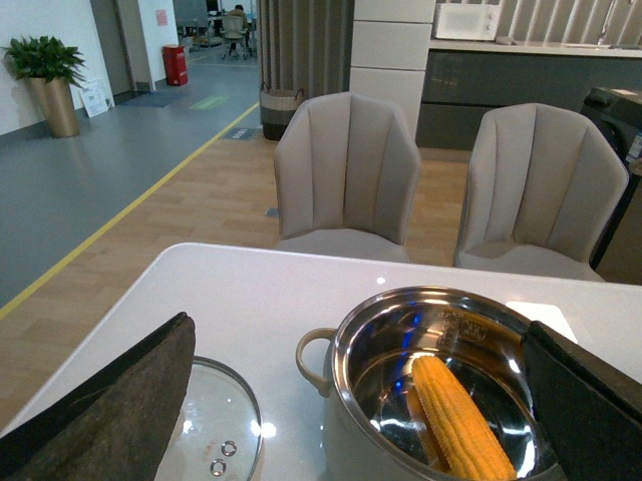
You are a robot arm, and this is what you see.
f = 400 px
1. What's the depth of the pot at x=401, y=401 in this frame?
approx. 45.4 centimeters
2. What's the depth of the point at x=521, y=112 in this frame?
approx. 128.1 centimeters
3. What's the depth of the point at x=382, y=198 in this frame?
approx. 139.4 centimeters
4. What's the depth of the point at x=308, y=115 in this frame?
approx. 132.9 centimeters
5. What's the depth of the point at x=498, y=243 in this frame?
approx. 144.0 centimeters
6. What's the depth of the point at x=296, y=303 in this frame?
approx. 68.2 centimeters
